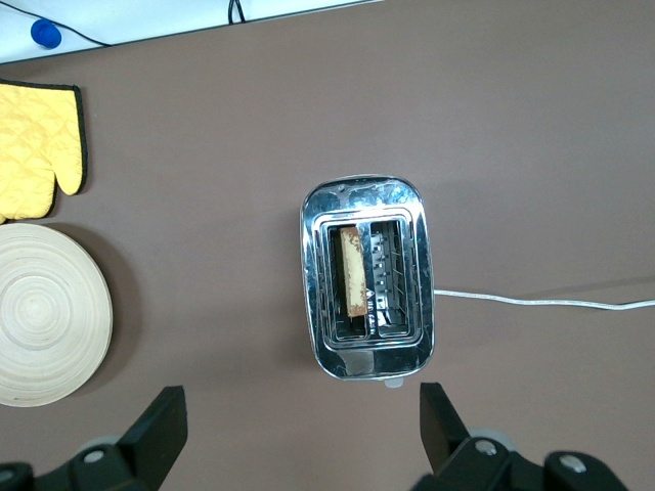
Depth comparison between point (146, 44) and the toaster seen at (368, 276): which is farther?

point (146, 44)

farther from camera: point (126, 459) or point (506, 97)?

point (506, 97)

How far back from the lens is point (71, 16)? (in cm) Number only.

66

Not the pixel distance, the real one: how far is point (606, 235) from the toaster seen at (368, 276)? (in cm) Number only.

44

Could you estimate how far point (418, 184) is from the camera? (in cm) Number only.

65

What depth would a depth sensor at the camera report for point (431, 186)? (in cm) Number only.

65

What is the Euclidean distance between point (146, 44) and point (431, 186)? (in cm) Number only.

53

